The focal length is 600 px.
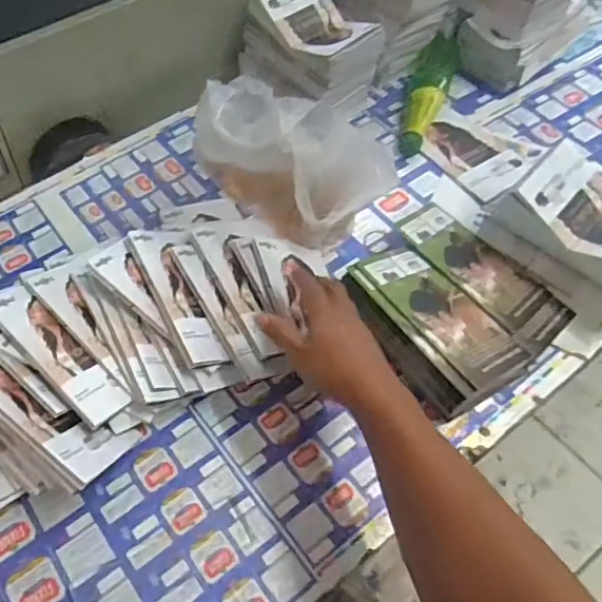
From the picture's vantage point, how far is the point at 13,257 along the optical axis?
0.699 metres

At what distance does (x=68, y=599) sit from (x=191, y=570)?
0.111 meters

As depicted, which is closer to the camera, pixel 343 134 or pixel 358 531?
pixel 358 531

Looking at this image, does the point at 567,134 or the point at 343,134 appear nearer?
the point at 343,134

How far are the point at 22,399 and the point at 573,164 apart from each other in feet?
2.138

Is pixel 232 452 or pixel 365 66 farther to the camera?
pixel 365 66

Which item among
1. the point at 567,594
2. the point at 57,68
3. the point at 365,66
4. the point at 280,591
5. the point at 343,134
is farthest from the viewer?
the point at 365,66

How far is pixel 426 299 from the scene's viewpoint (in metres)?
0.668

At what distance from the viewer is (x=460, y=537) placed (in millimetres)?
437

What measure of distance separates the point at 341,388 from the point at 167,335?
0.198m

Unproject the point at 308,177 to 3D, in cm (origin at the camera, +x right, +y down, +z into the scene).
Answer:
(0.5, -12.2, 59.3)

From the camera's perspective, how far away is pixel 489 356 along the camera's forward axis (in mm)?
647

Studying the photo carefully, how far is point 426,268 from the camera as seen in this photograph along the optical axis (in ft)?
2.323

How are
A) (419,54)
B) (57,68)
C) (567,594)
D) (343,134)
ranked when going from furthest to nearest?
(419,54) > (57,68) > (343,134) > (567,594)

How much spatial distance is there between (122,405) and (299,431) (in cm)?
18.4

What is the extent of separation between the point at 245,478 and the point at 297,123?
35.0 cm

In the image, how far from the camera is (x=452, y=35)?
0.958m

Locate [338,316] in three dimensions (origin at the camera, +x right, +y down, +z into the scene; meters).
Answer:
(0.031, 0.013, 0.552)

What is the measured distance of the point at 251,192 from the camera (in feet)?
2.539

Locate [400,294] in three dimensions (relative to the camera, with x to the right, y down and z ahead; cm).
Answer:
(10.0, -0.8, 65.5)

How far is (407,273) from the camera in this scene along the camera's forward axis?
69.6 centimetres

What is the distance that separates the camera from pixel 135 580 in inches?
20.95

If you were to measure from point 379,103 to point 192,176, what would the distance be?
325mm
